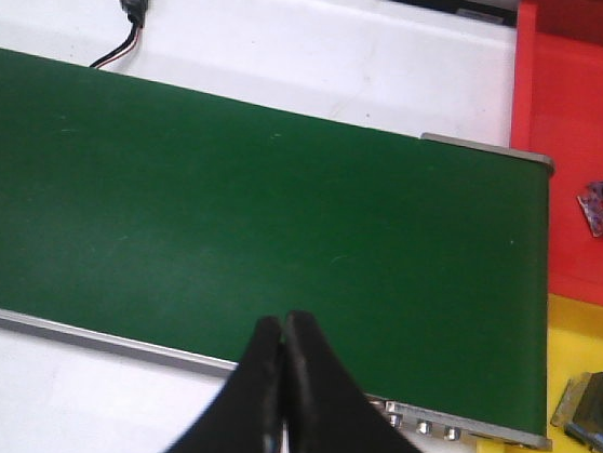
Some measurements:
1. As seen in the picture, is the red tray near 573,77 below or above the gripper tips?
above
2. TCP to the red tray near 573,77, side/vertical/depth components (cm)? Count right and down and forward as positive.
[+22, -2, +34]
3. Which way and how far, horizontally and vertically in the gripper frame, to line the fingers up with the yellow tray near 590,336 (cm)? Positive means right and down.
[+19, +12]
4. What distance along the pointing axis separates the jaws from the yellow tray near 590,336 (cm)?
19
